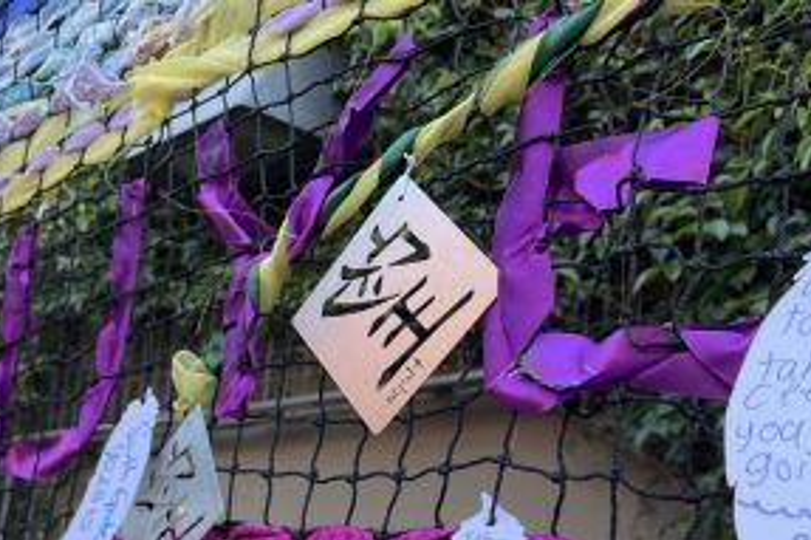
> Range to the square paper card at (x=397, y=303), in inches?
Its depth is about 35.8 in.
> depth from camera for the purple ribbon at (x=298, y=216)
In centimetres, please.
The camera is 100.5 cm from the purple ribbon at (x=298, y=216).
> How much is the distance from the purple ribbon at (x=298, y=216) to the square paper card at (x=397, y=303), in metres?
0.125 m or so.
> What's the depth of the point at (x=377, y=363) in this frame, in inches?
The point at (x=377, y=363) sits about 36.1 in away.
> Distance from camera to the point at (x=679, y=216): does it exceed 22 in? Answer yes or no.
Yes
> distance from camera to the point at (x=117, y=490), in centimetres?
Looks like 102.5 cm.
